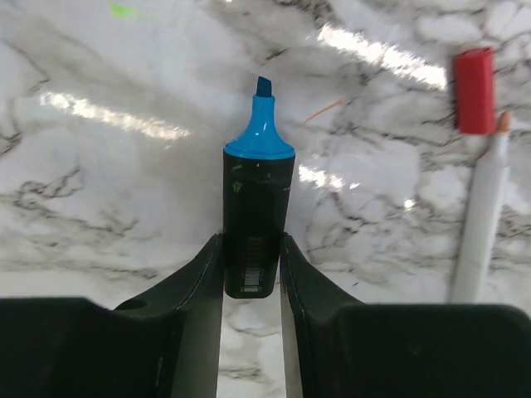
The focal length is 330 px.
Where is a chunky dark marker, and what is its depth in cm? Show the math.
Location: (258, 191)
Opposite edges: (223, 187), (290, 188)
Size in the image = √((290 - 223)² + (188 - 187)²) = 67 px
Real size ≈ 2.6 cm
Distance from the camera = focal length × real size / size in the image = 330 × 2.6 / 67 = 12.8 cm
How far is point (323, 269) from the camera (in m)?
0.165
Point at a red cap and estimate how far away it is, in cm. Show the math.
Location: (473, 90)
Opposite edges: (472, 49), (472, 134)
Size in the image = 134 - 49 = 85 px
Real size ≈ 3.1 cm
Distance from the camera = focal length × real size / size in the image = 330 × 3.1 / 85 = 12.0 cm
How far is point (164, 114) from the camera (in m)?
0.125
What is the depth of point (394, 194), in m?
0.147
